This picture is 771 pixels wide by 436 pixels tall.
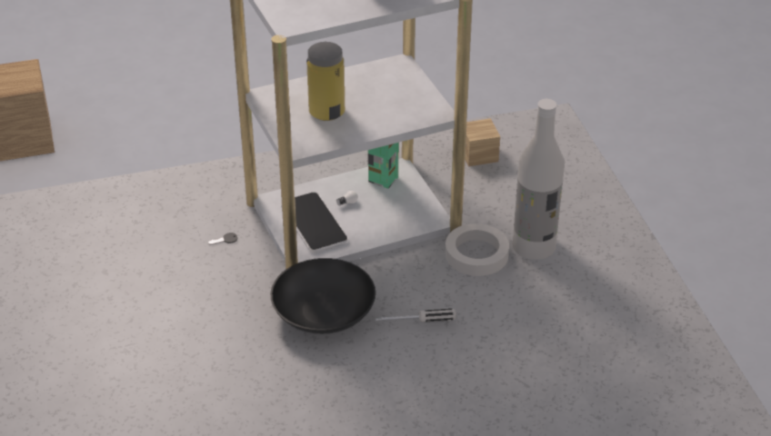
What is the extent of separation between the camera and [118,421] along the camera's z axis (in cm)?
210.5

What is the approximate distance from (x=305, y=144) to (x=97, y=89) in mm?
2032

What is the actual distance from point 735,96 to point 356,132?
2.13m

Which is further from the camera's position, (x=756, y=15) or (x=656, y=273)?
(x=756, y=15)

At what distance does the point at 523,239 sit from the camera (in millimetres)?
2369

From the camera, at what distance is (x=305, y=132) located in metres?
2.25

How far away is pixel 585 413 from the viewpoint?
83.33 inches

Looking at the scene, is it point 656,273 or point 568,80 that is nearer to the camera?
point 656,273

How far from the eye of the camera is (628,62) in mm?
4222

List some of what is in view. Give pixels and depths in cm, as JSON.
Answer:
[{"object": "bottle", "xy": [539, 189], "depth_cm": 228.8}, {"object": "phone", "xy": [317, 223], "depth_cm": 242.2}]

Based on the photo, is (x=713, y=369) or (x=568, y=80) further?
(x=568, y=80)

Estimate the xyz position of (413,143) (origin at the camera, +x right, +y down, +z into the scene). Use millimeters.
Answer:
(51, -137, 2560)

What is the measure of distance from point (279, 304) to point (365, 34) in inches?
86.34

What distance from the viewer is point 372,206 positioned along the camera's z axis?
8.109ft

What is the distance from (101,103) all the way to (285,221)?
194.6 cm

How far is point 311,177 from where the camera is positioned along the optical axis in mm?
2562

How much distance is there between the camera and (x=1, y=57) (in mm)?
4239

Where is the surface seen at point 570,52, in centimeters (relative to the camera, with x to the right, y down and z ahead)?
(57.0, -51.1, 426.4)
